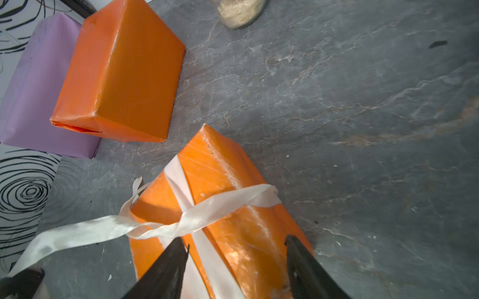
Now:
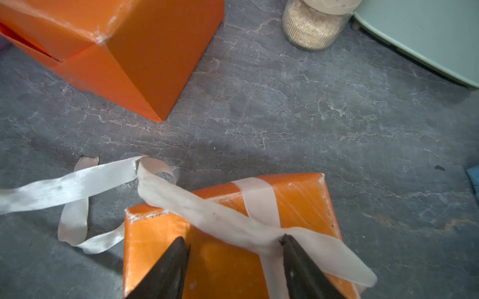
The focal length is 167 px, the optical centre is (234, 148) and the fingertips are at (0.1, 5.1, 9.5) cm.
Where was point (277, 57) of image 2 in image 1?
[225, 48]
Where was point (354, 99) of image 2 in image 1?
[302, 36]
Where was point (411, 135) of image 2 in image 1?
[383, 30]
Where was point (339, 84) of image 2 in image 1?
[283, 33]
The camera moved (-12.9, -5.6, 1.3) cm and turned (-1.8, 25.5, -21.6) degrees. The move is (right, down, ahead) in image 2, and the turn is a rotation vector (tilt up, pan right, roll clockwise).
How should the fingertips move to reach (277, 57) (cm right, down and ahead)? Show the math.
Match in image 1: (225, 48)
Lens distortion: small
With the camera's turn undone = (225, 48) rotated by (1.8, -25.5, 21.6) degrees = (190, 22)
Shift in x = 190 − 277 = -87 px
Pixels from centre = 190 − 234 = -44 px
Depth = (focal length × move right − pixels from centre × move ahead) ÷ shift = (167 × (-12.9) − (-44) × 1.3) ÷ (-87) = (-2154.3 − (-57.2)) ÷ (-87) = -2097.1 ÷ (-87) = 24.1 cm
Right of the camera ≈ 6.2 cm
Down from the camera ≈ -12.4 cm
Offset = (right, down, depth) − fingertips = (6.2, -12.4, 24.1) − (0.1, 5.1, 9.5) = (6.1, -17.5, 14.6) cm
If I closed now, would that point be between the fingertips? no
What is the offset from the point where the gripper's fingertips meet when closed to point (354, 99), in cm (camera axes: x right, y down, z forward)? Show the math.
Match in image 1: (302, 36)
Lens distortion: small
With the camera's turn undone = (302, 36) rotated by (1.8, -25.5, 21.6) degrees = (259, 59)
Shift in x = 259 − 354 = -95 px
Pixels from centre = 259 − 234 = 25 px
Depth = (focal length × move right − pixels from centre × move ahead) ÷ shift = (167 × (-12.9) − 25 × 1.3) ÷ (-95) = (-2154.3 − 32.5) ÷ (-95) = -2186.8 ÷ (-95) = 23.0 cm
Right of the camera ≈ 16.6 cm
Down from the camera ≈ -6.3 cm
Offset = (right, down, depth) − fingertips = (16.6, -6.3, 23.0) − (0.1, 5.1, 9.5) = (16.5, -11.4, 13.5) cm
If I closed now, would that point be between the fingertips? no
